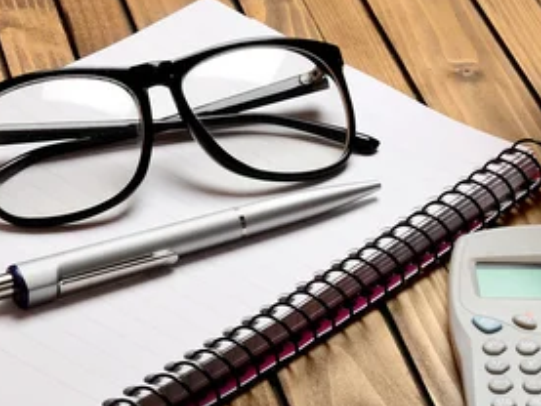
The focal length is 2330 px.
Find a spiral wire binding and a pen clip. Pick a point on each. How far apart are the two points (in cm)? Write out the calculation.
Spiral wire binding: pixel (309, 311), depth ≈ 73.6 cm
Pen clip: pixel (118, 272), depth ≈ 74.2 cm
Offset across the image ≈ 6.2 cm
Depth offset = 74.2 − 73.6 = 0.6 cm
Total distance = √(offset across the image² + depth offset²) = √(6.2² + 0.6²) = 6.2 cm
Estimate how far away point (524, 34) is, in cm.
88.4
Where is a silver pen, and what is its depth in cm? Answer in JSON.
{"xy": [157, 246], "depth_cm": 74.8}
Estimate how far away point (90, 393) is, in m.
0.704
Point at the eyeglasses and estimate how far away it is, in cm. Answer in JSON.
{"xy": [118, 127], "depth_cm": 79.3}
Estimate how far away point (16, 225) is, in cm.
76.3
